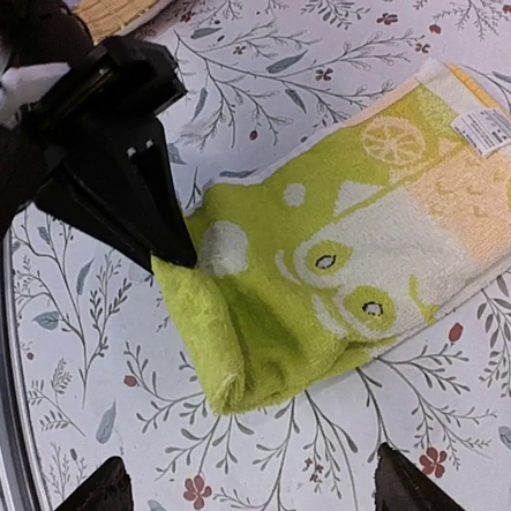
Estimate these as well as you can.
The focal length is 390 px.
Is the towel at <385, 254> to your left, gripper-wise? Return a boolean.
false
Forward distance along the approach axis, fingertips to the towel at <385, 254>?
10.3 cm along the approach axis.
